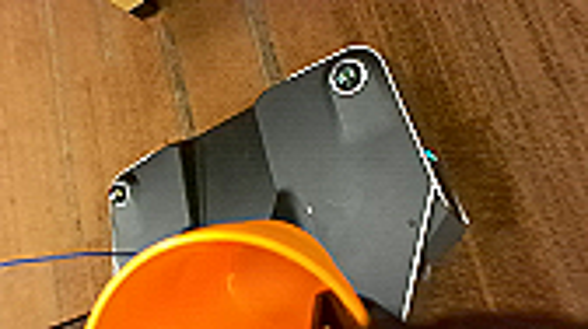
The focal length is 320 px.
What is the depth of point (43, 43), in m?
1.303
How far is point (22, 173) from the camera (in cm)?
132.6
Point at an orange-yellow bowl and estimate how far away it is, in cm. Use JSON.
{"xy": [229, 281], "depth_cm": 16.6}
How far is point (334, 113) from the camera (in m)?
0.469
